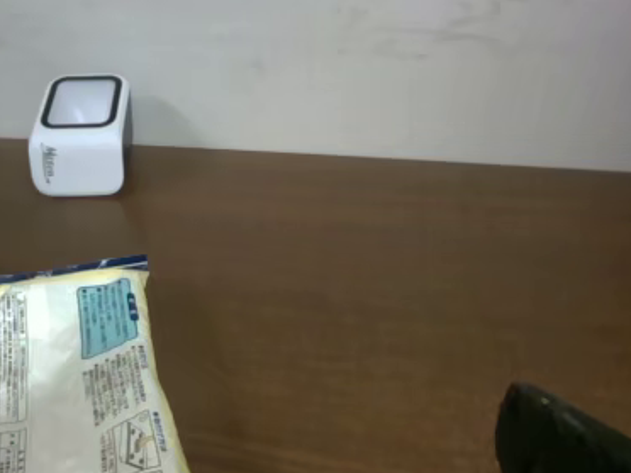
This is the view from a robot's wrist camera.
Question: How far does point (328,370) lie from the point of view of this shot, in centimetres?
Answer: 34.6

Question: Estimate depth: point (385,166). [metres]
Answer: 0.608

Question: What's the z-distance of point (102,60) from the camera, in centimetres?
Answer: 57.7

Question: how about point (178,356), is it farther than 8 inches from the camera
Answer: yes

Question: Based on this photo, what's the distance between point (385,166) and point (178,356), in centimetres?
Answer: 34.4

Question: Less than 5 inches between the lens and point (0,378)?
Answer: no

